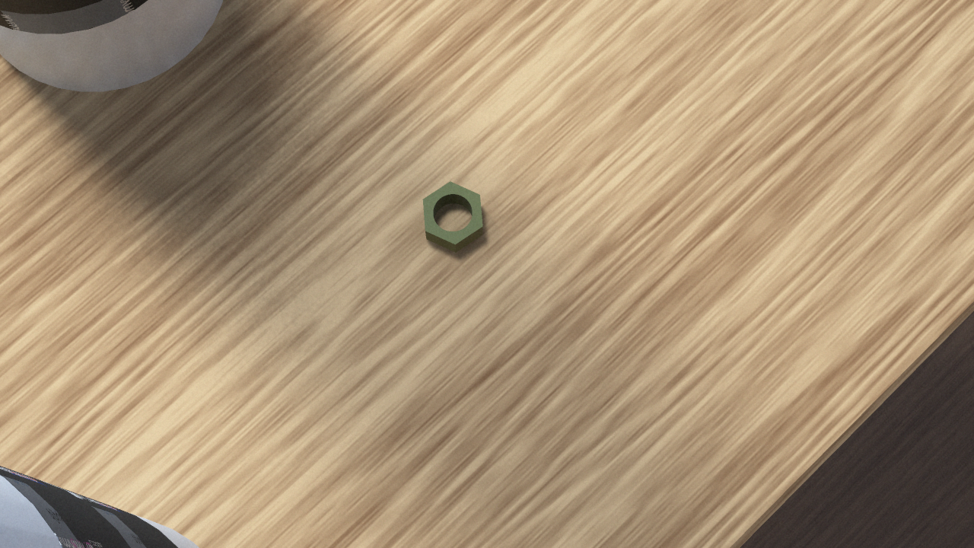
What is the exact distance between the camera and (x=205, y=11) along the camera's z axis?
399 millimetres

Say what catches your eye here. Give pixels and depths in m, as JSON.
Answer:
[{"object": "nut", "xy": [450, 197], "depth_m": 0.389}]

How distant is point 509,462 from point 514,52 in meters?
0.120

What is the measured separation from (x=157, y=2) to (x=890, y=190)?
0.692 ft

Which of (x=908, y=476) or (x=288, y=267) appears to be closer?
(x=288, y=267)

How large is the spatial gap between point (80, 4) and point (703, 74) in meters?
0.175

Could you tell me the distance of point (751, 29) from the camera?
1.339 feet

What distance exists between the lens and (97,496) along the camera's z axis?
0.373 m

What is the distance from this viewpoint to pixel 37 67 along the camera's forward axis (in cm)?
39.0

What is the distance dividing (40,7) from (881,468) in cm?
87.8

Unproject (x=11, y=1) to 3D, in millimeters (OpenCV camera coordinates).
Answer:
(-119, -68, 346)

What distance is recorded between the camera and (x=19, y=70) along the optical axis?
1.326 feet

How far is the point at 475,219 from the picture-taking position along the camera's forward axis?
15.12 inches

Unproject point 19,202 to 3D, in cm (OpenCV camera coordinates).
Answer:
(-13.3, -2.0, 39.4)

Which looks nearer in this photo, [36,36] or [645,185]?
[36,36]

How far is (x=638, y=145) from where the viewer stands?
39.9 centimetres

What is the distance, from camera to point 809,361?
15.06 inches

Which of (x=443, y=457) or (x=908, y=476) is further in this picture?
(x=908, y=476)
